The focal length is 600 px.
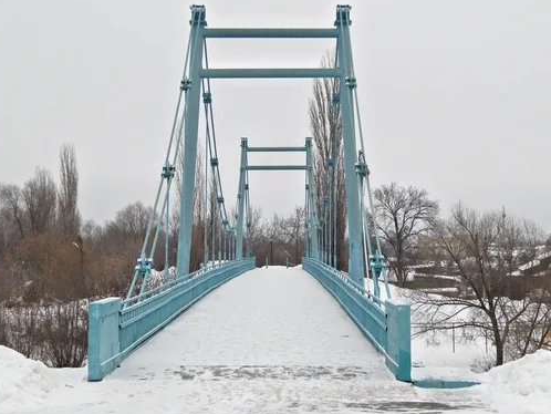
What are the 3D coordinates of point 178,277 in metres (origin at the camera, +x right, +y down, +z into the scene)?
(-2.24, 1.63, 13.93)

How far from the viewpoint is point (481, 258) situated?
28244mm

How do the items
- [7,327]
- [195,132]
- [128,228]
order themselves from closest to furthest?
1. [195,132]
2. [7,327]
3. [128,228]

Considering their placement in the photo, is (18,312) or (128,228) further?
(128,228)

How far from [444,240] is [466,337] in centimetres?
491

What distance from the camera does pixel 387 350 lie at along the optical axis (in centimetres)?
790

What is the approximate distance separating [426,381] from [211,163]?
18783 millimetres

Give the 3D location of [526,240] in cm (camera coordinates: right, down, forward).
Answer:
(1282, 173, 3060)

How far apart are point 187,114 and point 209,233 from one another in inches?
826

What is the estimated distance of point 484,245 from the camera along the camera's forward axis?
28.9 m

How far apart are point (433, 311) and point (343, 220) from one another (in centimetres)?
648

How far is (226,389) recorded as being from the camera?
21.7 feet

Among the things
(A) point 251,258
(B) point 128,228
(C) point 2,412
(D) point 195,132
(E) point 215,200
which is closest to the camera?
(C) point 2,412

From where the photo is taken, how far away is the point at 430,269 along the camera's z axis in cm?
3604

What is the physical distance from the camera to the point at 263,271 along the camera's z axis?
33.5 m

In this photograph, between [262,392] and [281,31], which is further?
[281,31]

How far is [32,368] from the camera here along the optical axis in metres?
6.44

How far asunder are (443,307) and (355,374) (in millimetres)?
24638

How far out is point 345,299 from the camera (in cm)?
1376

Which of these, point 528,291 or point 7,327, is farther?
point 528,291

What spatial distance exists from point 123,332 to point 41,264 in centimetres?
2270

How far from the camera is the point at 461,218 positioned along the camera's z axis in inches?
1219

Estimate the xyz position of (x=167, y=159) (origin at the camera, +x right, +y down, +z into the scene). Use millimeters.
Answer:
(-2247, -979, 12553)
